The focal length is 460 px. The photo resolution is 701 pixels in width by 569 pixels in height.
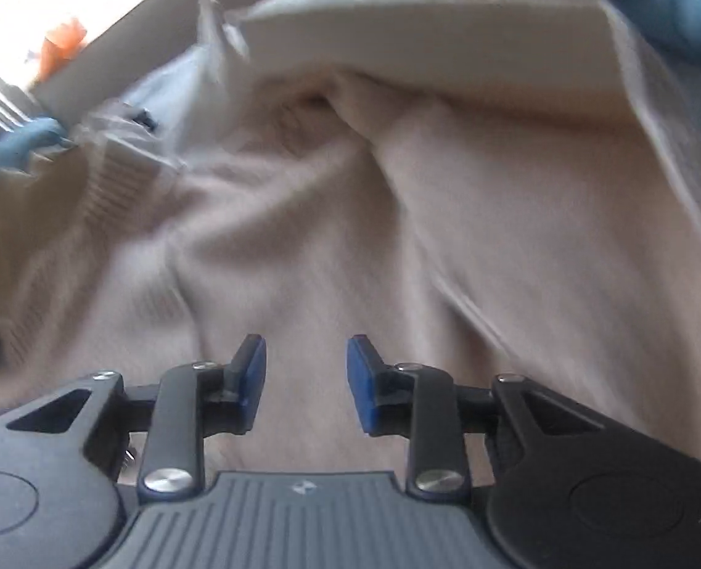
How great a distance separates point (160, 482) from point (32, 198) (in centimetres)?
55.4

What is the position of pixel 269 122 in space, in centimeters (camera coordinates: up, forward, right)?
(15.7, 42.3, -7.7)

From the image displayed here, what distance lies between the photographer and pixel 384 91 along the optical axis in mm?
351

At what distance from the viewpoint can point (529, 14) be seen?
0.23 metres

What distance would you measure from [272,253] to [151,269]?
0.12m

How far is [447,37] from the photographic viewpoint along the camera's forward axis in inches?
11.09

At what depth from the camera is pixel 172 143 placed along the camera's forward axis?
0.48 meters

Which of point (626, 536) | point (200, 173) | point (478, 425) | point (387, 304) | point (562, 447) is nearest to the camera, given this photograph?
point (626, 536)

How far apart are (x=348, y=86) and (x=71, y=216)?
35.3cm

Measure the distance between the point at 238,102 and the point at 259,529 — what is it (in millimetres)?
443

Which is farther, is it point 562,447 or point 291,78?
point 291,78

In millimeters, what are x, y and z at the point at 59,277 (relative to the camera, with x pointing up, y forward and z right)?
(4, 438, -320)

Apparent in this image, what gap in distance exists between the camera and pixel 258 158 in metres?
0.40

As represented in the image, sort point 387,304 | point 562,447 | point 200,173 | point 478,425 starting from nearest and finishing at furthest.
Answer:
point 562,447
point 478,425
point 387,304
point 200,173

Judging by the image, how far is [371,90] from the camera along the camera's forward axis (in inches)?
13.84

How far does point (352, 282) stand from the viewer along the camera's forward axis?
298 millimetres

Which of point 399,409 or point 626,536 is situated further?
point 399,409

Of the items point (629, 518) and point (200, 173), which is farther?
point (200, 173)

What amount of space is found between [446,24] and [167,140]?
0.35 m

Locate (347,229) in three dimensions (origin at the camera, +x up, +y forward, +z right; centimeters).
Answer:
(3.8, 31.9, -0.2)

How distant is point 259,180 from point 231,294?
11.2 centimetres

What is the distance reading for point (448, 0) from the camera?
10.25 inches

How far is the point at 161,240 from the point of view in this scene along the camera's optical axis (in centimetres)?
39.6
